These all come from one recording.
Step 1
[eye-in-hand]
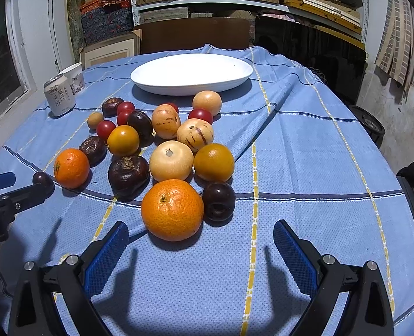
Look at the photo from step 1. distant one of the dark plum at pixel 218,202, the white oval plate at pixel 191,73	the white oval plate
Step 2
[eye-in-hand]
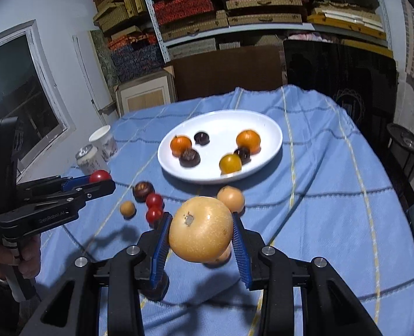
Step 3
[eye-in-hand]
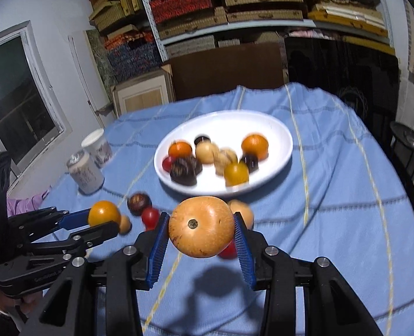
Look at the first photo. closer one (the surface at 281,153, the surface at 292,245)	the surface at 292,245
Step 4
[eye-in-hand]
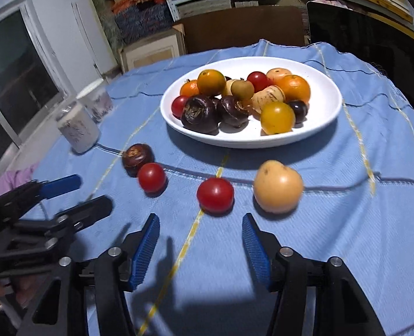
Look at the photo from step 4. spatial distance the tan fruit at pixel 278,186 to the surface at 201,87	6.1 inches
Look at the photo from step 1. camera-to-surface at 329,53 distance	58.8 inches
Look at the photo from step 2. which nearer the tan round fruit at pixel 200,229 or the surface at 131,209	the tan round fruit at pixel 200,229
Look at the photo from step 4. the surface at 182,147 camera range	8.7 inches
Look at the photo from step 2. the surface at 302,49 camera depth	33.9 inches
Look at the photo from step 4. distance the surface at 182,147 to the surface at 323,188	6.5 inches
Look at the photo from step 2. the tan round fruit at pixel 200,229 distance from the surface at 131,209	9.0 inches
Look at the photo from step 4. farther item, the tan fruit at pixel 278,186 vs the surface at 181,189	the surface at 181,189
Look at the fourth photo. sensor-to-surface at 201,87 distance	8.3 inches
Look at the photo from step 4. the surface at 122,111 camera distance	14.0 inches
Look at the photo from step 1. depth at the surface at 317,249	4.9 inches
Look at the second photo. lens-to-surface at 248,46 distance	41.2 inches
